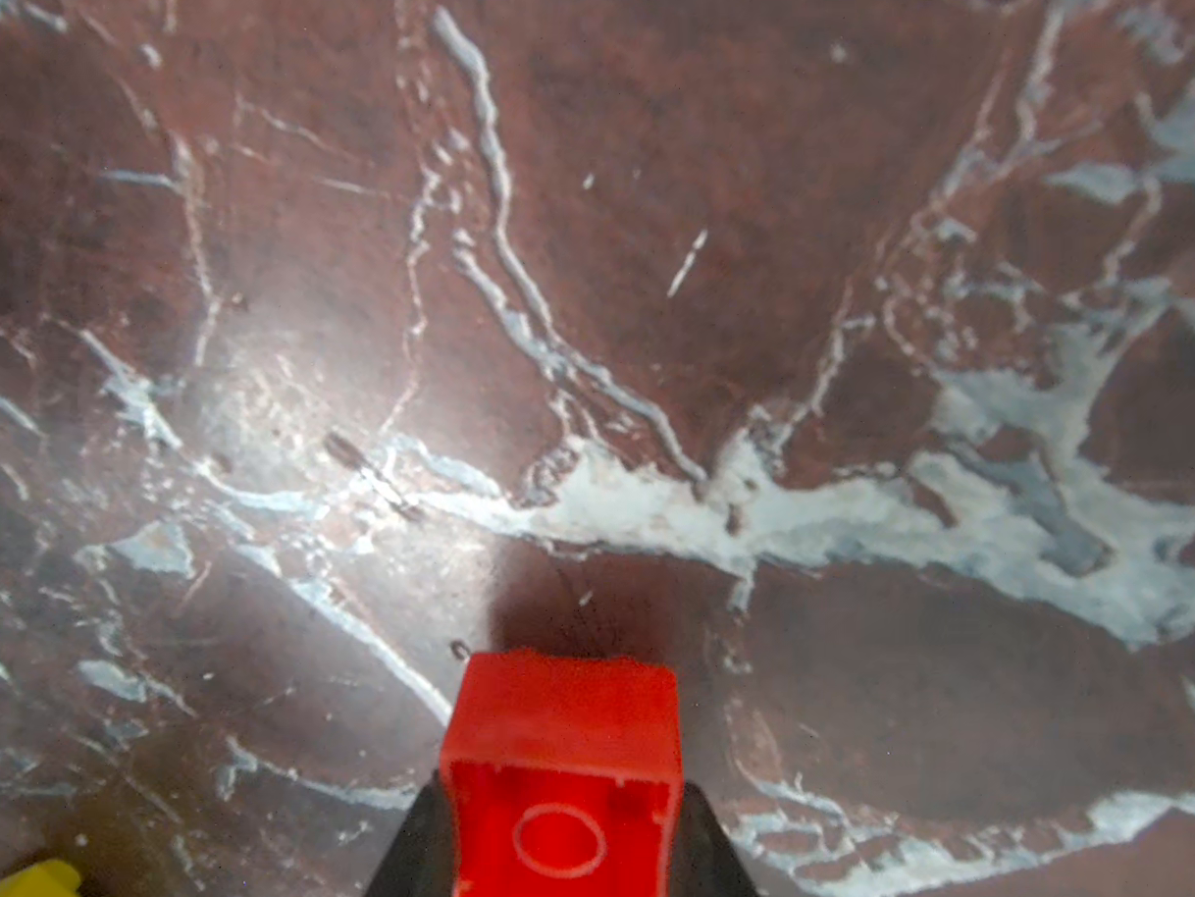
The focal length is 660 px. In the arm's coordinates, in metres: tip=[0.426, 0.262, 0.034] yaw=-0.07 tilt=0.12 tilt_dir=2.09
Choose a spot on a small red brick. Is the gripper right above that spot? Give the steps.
Small red brick: pixel (563, 817)
Spot straight below the gripper: (562, 814)
Error right in the image ≈ 0.000 m
Error up in the image ≈ 0.002 m
Image right, in the arm's axes = (cos(yaw), sin(yaw)) = (cos(-0.07), sin(-0.07)) = (0.998, -0.070)
Image up, in the arm's axes = (-sin(yaw), cos(yaw)) = (0.070, 0.998)
Move = error right × image right + error up × image up = 0.000 × (0.998, -0.070) + 0.002 × (0.070, 0.998) = (0.000, 0.002) m
Goal = tip + move = (0.426, 0.262) + (0.000, 0.002) = (0.426, 0.264) m
Distance to move = √(0.000² + 0.002²) = 0.002 m
Lined up (within 0.02 m)? 0.002 < 0.02, so yes
